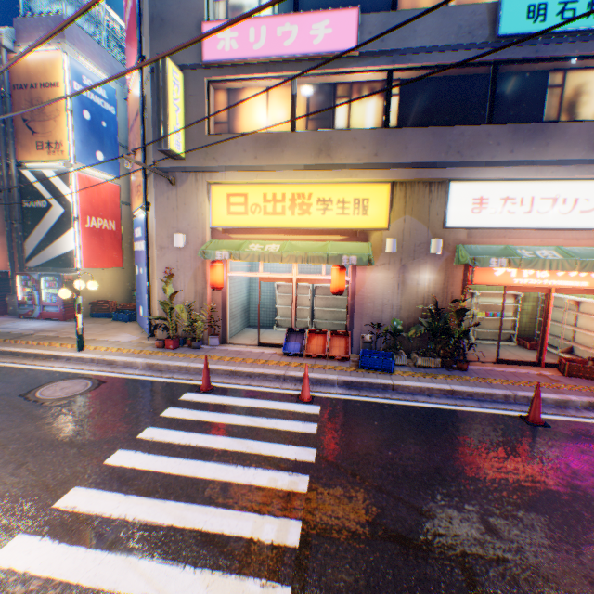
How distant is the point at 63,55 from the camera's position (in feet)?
40.3

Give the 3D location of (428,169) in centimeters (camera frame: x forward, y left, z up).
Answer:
(841, -372, 362)

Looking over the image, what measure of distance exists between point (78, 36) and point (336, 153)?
13.5m

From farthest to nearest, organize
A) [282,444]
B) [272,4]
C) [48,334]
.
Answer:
[48,334]
[282,444]
[272,4]

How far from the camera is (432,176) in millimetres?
8422

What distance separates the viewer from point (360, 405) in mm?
6684

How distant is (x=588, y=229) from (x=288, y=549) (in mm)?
10448

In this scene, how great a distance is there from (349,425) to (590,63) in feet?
36.9

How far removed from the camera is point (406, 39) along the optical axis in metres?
8.11

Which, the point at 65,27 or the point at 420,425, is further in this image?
the point at 420,425

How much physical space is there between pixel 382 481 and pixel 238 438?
250cm

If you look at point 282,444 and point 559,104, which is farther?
point 559,104

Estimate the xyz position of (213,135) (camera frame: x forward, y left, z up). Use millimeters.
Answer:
(9234, 2583, 5007)

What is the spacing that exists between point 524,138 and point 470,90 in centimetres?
215

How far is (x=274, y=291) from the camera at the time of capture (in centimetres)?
1300

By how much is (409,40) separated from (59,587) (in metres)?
12.3

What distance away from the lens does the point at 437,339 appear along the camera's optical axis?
29.0ft

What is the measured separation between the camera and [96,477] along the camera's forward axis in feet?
14.1

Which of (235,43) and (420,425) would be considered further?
(235,43)

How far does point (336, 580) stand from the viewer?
118 inches

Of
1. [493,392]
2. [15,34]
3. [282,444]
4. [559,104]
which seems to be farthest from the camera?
[15,34]

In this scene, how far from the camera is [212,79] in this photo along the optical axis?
9078 mm

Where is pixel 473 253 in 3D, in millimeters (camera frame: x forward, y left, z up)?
(8219, -4893, 1194)
